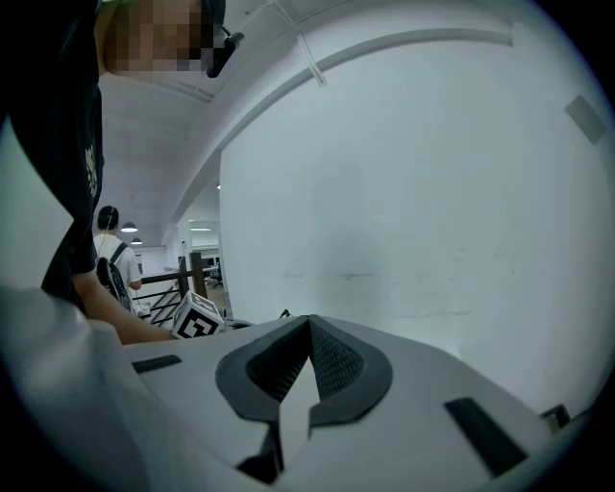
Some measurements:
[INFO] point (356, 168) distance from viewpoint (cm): 49.3
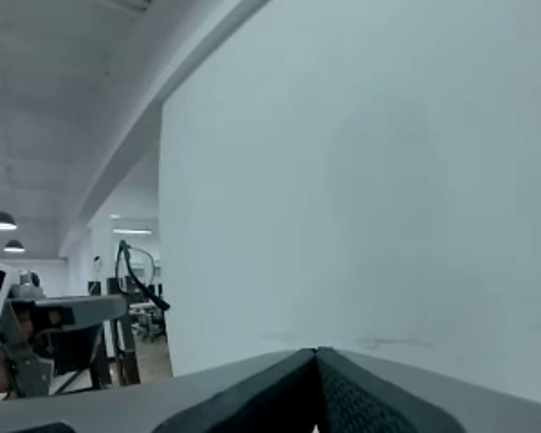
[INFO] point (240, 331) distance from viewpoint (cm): 79.3
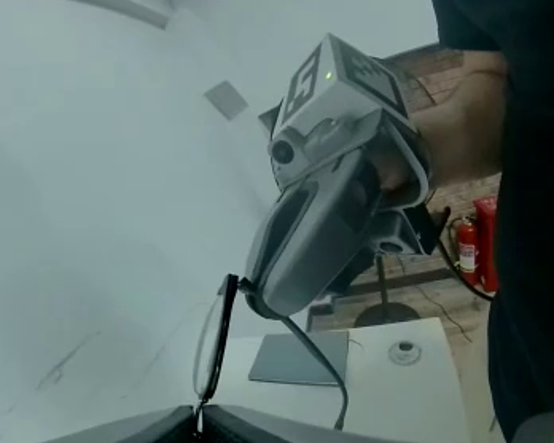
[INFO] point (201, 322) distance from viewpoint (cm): 63.8
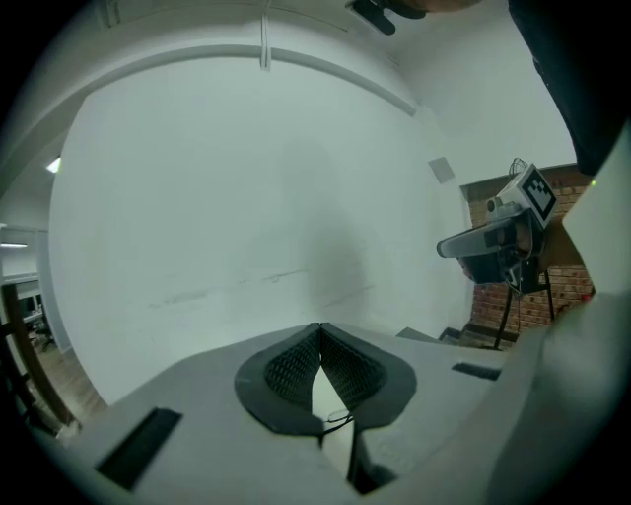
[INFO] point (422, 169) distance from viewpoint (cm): 89.0
